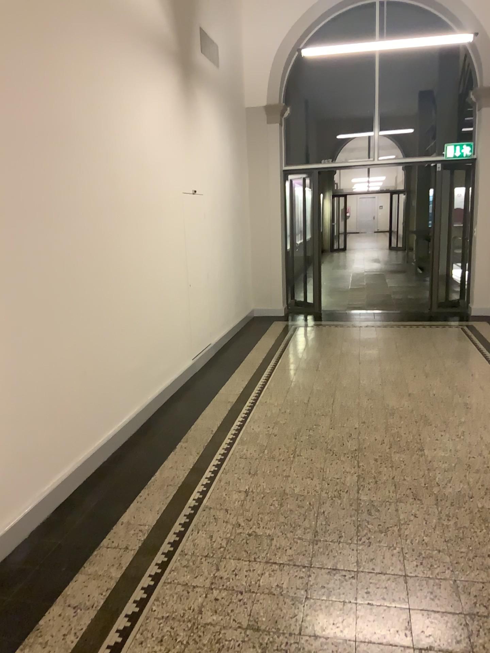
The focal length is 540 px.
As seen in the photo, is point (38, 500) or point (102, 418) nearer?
point (38, 500)

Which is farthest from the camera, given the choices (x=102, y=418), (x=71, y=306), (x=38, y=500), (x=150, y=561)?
(x=102, y=418)

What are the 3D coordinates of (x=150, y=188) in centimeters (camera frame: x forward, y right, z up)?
(436, -75, 105)

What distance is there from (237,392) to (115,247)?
1.69 metres

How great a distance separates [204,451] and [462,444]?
5.47 feet

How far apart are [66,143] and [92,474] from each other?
194 cm

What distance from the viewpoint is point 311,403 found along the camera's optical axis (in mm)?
4348

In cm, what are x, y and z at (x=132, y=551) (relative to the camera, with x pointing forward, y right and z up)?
(252, -52, -107)

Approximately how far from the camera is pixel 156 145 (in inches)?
177

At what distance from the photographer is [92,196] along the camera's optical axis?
335cm

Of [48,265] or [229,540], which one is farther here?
[48,265]

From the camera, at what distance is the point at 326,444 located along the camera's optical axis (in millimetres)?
3590

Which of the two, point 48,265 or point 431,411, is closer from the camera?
point 48,265

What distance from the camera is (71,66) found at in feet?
10.2

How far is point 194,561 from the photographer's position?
242 centimetres

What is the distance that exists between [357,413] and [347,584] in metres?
1.95

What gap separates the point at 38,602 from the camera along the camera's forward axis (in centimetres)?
219

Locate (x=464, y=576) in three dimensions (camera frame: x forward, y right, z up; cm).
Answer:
(226, 92, -107)

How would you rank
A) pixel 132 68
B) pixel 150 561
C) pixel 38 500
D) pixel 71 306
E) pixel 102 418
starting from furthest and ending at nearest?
pixel 132 68
pixel 102 418
pixel 71 306
pixel 38 500
pixel 150 561

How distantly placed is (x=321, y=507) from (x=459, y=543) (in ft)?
2.21

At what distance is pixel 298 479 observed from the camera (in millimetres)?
3125

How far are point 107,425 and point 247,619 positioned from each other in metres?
1.84

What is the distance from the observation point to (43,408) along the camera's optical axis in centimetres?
286
